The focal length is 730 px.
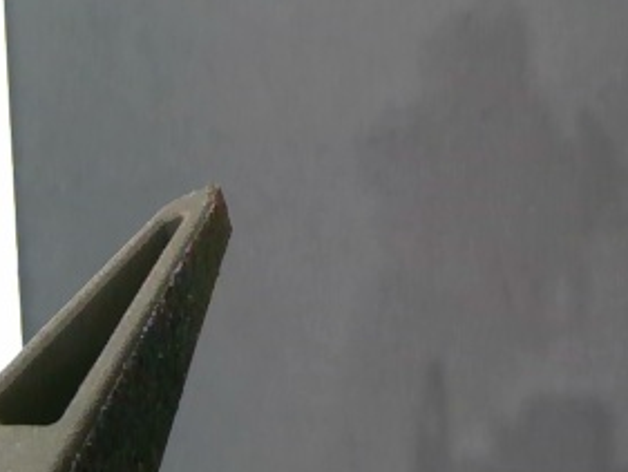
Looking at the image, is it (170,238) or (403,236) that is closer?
(170,238)

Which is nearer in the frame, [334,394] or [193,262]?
[193,262]

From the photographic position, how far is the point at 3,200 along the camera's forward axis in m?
0.482

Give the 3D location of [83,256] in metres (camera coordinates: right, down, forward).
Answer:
(-0.132, 0.012, 0.457)

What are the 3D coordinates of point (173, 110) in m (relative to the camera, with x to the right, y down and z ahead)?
(-0.081, -0.075, 0.458)

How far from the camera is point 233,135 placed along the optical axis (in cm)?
44.2

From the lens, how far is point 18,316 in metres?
0.463

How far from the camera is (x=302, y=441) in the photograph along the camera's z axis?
396 millimetres

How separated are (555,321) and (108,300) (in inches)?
12.08

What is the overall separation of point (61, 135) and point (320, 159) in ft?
0.547

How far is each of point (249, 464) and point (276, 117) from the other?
196 mm

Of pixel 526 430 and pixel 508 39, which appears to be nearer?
pixel 526 430

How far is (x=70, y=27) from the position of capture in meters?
0.492

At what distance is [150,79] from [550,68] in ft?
0.790

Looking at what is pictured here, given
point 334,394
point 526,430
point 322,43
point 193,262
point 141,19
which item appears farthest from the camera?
point 141,19

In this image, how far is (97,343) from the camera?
9.7 centimetres

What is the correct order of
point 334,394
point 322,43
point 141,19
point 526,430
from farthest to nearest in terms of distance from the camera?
point 141,19, point 322,43, point 334,394, point 526,430

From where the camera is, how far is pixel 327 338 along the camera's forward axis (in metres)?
0.402

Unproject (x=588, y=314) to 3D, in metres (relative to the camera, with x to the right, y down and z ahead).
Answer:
(0.143, 0.041, 0.360)

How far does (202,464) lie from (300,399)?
0.065 meters

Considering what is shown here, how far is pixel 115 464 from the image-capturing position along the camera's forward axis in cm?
8.7

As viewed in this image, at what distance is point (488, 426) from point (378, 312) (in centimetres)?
8.4

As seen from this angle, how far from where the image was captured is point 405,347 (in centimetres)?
38.8
